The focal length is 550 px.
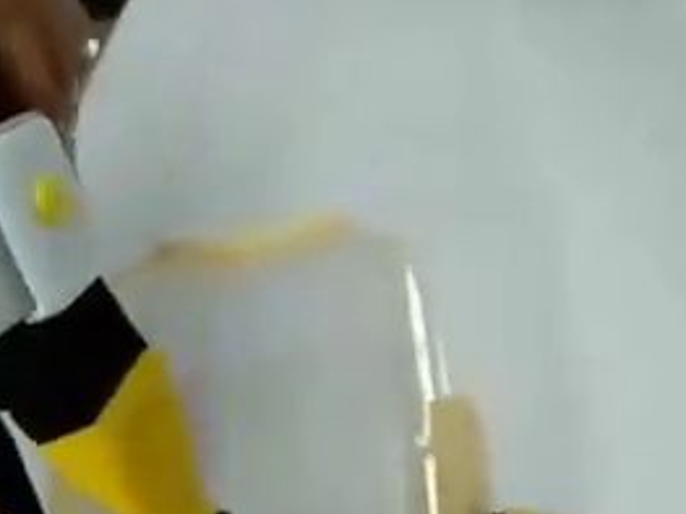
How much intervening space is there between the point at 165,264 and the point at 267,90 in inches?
4.86

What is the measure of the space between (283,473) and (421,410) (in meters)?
0.057

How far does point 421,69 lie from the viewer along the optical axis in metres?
0.296

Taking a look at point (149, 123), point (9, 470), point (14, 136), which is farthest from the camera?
point (149, 123)

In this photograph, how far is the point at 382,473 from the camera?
0.616ft

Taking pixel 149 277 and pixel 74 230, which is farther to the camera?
pixel 149 277

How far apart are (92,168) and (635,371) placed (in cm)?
31.6

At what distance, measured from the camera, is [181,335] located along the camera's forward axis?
0.785ft

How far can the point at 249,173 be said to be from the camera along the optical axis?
0.927 ft

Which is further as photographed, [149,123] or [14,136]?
[149,123]

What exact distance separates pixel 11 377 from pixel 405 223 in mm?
184

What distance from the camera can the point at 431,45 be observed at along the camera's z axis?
306mm

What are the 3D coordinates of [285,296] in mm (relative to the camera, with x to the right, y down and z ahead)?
(-25, 17, 237)

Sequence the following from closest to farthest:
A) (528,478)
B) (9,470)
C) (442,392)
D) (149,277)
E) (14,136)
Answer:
(14,136)
(9,470)
(528,478)
(442,392)
(149,277)

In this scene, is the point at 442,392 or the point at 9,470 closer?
the point at 9,470

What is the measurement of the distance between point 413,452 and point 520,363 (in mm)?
52

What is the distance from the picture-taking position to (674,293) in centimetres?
19.5

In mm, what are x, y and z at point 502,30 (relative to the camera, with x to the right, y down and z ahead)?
(94, -135, 301)

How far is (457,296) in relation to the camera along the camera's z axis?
0.717ft

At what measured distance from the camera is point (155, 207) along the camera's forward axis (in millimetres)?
287

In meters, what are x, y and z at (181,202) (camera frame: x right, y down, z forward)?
(-0.085, -0.029, 0.284)

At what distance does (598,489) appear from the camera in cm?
16.6

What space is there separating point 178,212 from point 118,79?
0.531ft
